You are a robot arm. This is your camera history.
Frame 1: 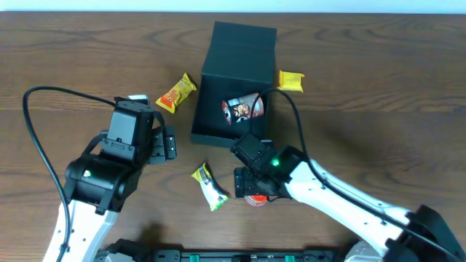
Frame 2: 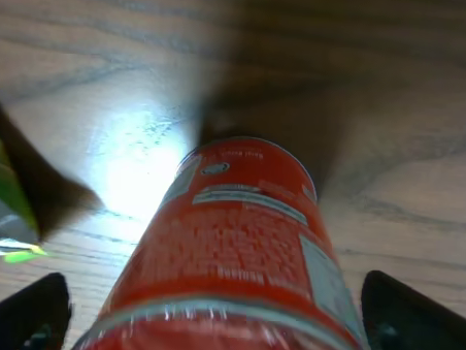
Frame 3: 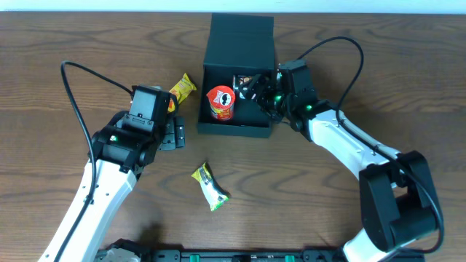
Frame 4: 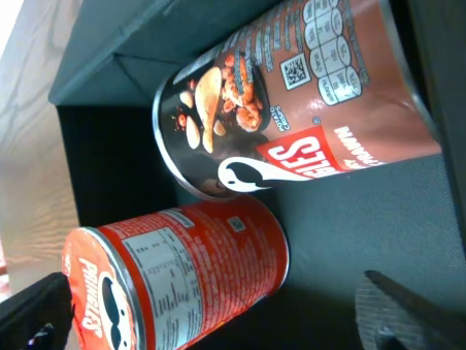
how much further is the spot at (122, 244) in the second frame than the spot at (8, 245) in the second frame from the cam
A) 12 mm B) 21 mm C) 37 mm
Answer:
C
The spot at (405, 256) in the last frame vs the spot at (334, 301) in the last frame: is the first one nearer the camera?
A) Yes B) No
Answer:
A
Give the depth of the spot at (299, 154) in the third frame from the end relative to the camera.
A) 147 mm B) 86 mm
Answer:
A
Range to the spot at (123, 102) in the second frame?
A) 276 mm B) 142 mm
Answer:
B
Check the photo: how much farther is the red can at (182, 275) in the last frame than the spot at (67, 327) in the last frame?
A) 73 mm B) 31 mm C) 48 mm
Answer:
C
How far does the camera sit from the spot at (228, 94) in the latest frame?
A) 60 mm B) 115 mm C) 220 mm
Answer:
B
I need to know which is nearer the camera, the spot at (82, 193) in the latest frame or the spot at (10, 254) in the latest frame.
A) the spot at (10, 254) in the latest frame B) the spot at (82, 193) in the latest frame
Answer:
B
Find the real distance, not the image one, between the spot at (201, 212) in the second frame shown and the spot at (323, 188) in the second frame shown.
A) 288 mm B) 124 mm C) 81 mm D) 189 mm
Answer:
C
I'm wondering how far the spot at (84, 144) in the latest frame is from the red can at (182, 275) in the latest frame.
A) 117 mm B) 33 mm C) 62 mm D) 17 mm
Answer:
A
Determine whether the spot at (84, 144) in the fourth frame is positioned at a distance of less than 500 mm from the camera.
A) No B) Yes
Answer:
B
